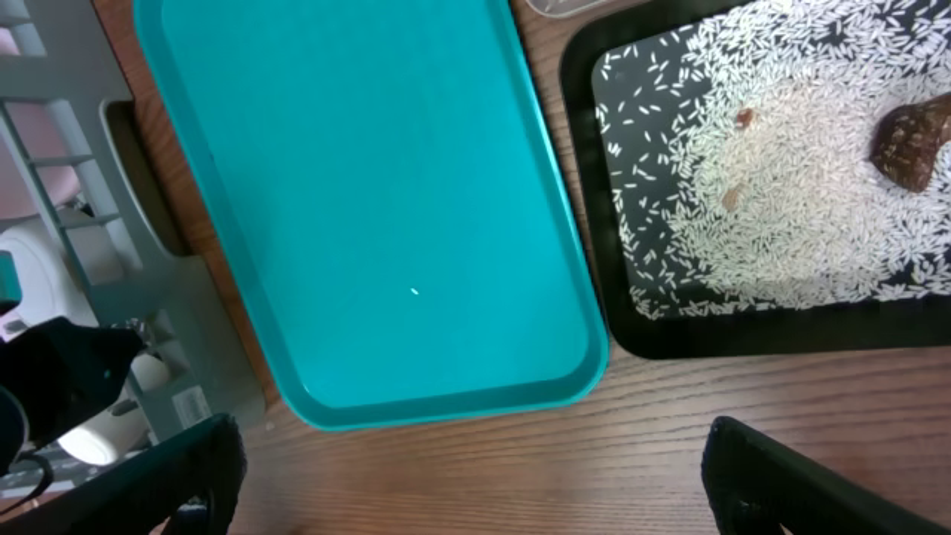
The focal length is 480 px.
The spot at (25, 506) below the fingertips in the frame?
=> Yes
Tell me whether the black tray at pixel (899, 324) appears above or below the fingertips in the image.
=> Above
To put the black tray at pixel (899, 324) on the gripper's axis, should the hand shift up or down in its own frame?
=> Down
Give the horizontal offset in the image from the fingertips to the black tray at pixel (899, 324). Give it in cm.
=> Right: 22.3 centimeters
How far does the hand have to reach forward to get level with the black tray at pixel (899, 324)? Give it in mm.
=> 144 millimeters
